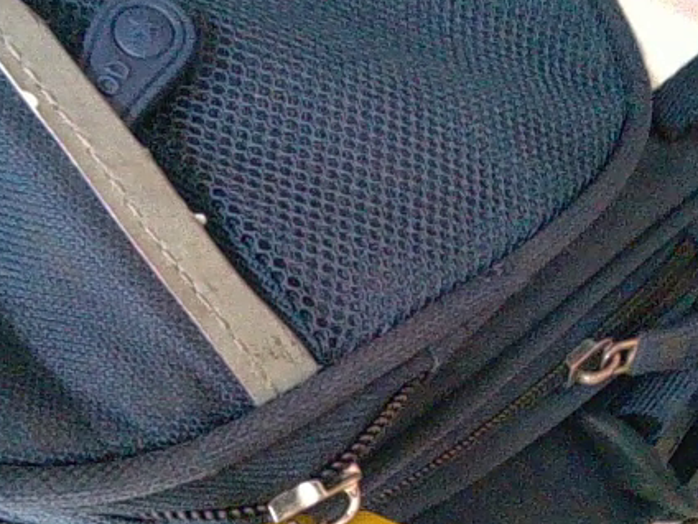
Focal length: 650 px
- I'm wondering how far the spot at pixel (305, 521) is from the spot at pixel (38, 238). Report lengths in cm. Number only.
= 5.3
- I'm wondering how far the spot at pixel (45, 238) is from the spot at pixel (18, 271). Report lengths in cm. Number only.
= 0.6
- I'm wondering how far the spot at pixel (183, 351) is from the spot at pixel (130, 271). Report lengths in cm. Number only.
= 1.3
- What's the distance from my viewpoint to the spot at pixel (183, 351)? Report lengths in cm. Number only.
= 8.7
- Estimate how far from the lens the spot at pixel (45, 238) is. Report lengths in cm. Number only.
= 8.8
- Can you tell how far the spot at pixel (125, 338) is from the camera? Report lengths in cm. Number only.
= 8.8
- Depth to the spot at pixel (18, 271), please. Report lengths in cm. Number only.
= 8.9
